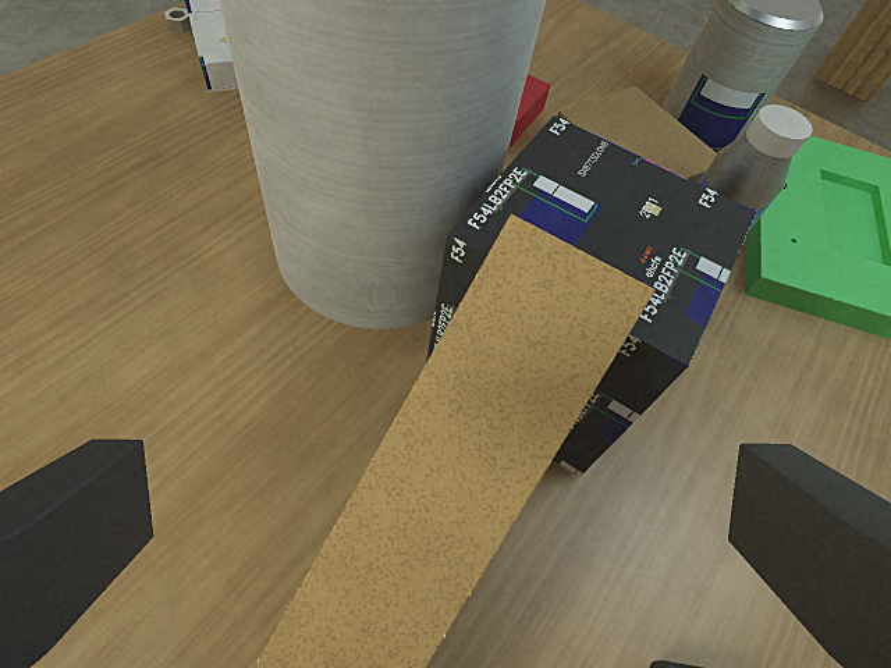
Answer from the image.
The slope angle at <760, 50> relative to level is 90°.
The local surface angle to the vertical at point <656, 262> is 90°.
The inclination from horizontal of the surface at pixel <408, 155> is 90°.
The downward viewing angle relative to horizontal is 57°.
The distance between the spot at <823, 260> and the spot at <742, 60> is 15.8 cm.
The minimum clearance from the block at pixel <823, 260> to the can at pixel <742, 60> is 0.4 cm.
